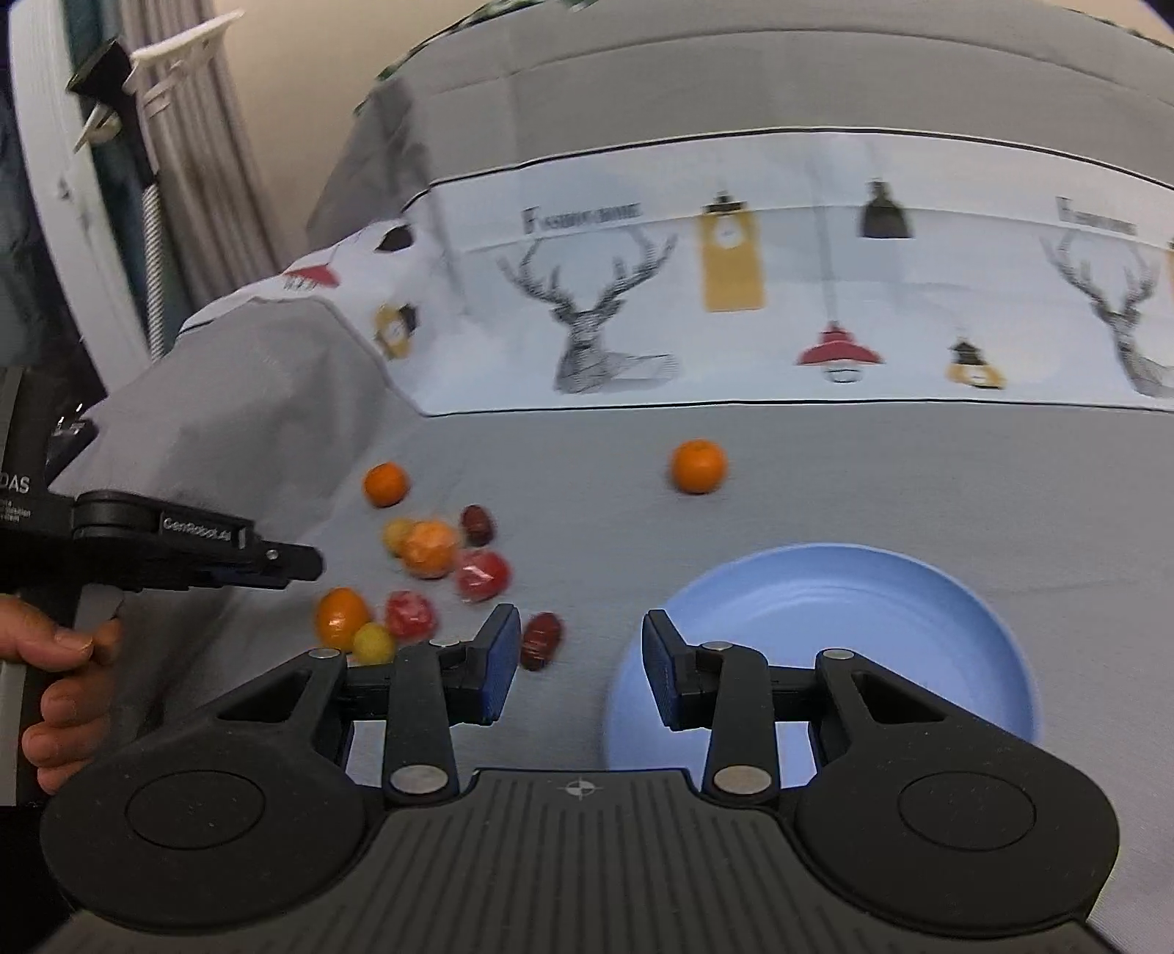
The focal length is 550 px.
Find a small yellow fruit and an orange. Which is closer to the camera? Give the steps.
Small yellow fruit: at (373, 641), depth ≈ 29.3 cm
Orange: at (698, 461), depth ≈ 37.0 cm
Compare the depths: 29.3 < 37.0
Closer to the camera: small yellow fruit
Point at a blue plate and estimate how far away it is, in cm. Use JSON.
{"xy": [792, 601], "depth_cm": 27.6}
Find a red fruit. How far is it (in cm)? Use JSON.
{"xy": [409, 614], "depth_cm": 30.0}
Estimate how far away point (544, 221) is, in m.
0.560
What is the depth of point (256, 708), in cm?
7.1
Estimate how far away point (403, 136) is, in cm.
57.6
